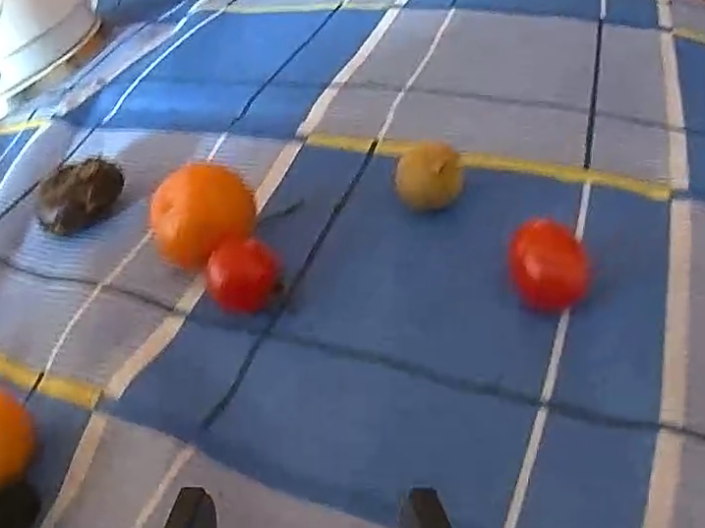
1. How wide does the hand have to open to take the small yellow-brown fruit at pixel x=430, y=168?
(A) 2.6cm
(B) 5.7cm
A
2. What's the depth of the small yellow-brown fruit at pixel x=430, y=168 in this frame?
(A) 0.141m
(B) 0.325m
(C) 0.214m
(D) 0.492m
C
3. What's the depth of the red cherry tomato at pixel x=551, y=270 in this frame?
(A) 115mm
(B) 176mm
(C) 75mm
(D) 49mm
B
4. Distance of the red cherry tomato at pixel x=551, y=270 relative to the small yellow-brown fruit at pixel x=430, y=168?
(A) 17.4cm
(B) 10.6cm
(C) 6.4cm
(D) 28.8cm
C
